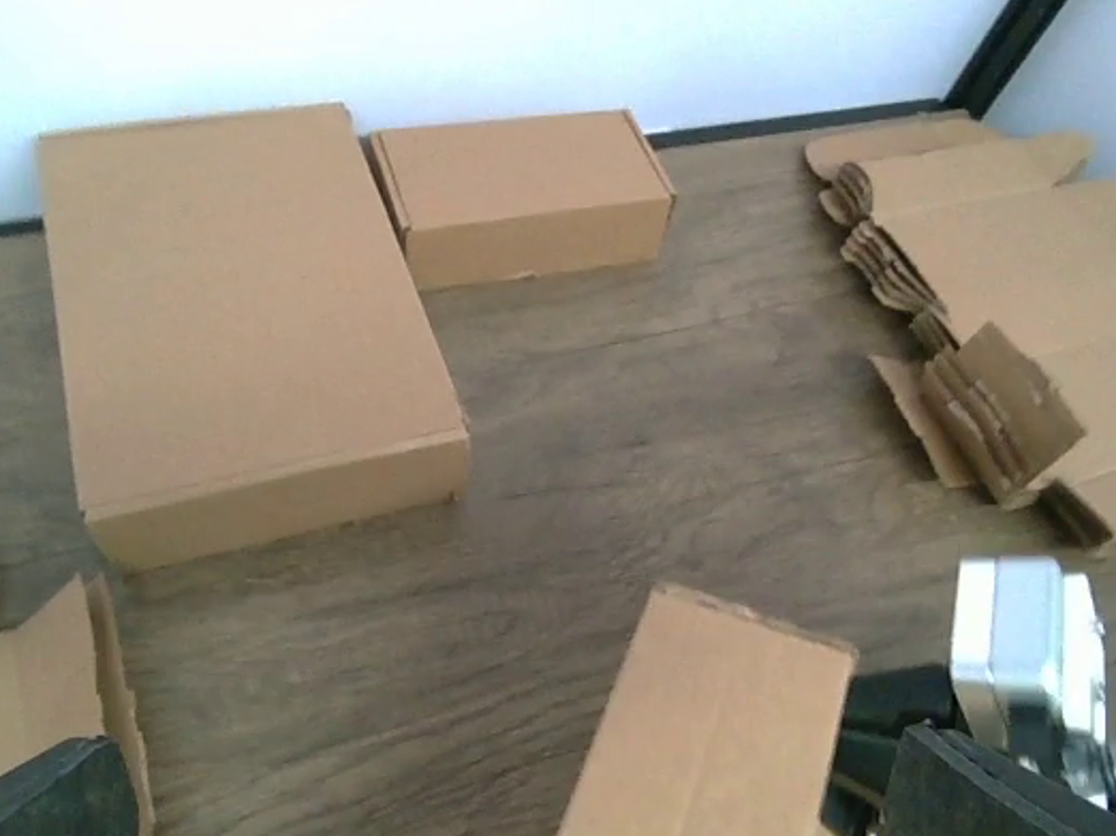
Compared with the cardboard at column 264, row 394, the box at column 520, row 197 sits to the right in the photo.
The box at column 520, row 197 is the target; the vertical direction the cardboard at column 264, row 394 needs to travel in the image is up.
